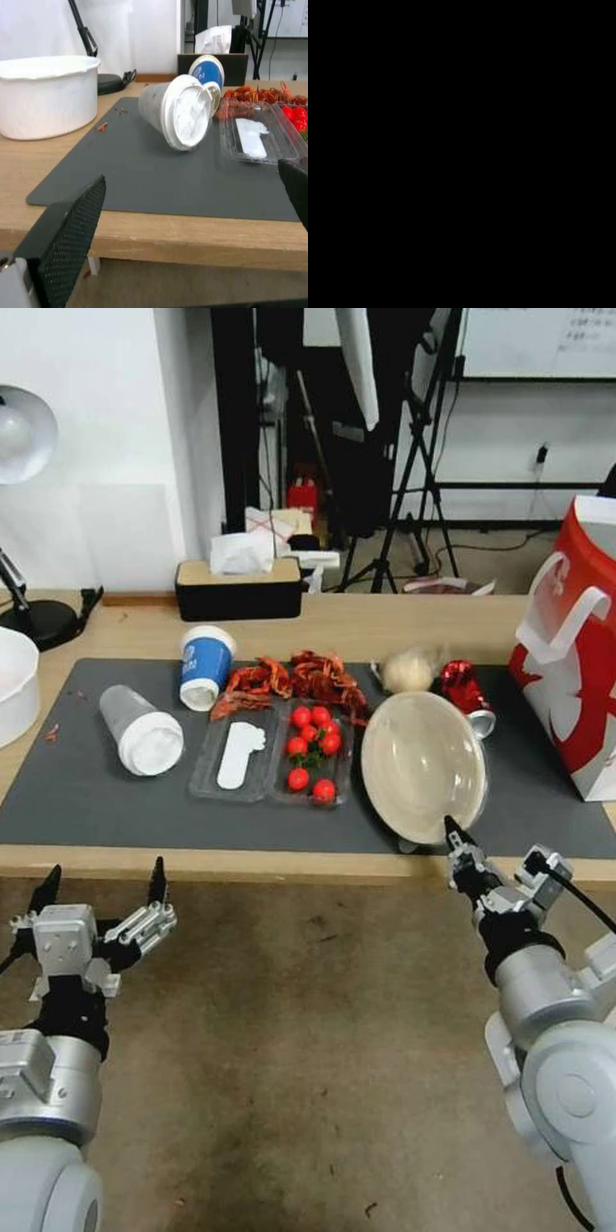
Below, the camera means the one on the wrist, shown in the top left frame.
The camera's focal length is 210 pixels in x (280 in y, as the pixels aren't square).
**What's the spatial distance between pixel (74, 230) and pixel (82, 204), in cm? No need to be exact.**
About 1 cm.

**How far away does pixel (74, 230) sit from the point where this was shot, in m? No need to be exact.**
0.09 m or so.

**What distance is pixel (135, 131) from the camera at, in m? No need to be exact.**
Roughly 0.42 m from the viewpoint.

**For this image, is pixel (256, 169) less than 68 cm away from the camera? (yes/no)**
Yes

